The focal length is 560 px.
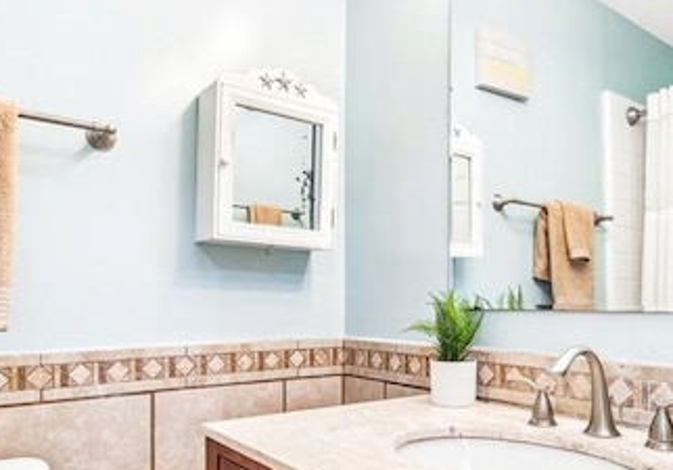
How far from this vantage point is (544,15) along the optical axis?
1.23 m

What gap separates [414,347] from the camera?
136 centimetres

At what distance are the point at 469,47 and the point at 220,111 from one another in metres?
0.59

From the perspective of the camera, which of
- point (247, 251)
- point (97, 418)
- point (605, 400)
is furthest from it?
point (247, 251)

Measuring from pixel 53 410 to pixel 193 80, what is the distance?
0.81 m

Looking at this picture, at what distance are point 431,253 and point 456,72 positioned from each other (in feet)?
1.41

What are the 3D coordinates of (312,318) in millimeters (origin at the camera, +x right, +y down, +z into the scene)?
(-66, 239, 1534)

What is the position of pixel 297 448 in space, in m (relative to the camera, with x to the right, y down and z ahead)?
(-0.06, 0.32, 0.81)

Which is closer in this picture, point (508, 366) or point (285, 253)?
point (508, 366)

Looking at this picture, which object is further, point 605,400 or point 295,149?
point 295,149

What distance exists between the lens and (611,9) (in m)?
1.11

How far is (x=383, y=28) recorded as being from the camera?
5.30 ft

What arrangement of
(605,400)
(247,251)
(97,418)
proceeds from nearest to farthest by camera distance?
(605,400), (97,418), (247,251)

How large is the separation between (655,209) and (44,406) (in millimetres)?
1201

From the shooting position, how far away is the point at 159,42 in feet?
4.48

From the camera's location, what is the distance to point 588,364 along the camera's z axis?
0.98m

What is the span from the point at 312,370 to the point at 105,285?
0.58 metres

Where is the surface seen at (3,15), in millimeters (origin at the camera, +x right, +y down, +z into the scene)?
(-652, -417, 1179)

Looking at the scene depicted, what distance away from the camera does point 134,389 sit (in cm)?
120

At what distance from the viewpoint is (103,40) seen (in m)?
1.29

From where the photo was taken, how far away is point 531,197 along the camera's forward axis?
1.19 meters

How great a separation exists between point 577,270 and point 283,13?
40.6 inches

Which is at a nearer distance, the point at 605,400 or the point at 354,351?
the point at 605,400
